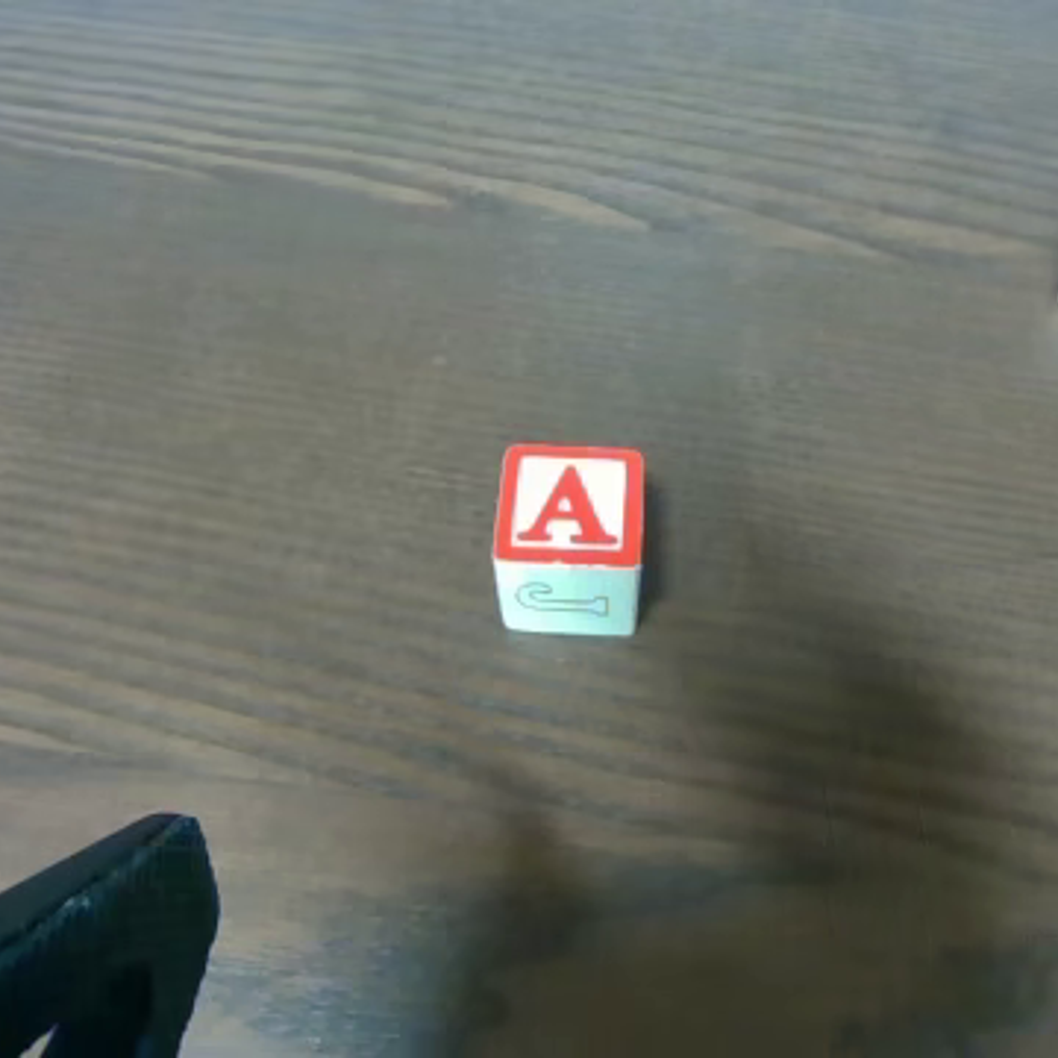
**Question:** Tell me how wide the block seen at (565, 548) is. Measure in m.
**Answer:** I'd say 0.030 m.

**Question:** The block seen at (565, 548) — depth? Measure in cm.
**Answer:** Roughly 19.2 cm from the viewpoint.

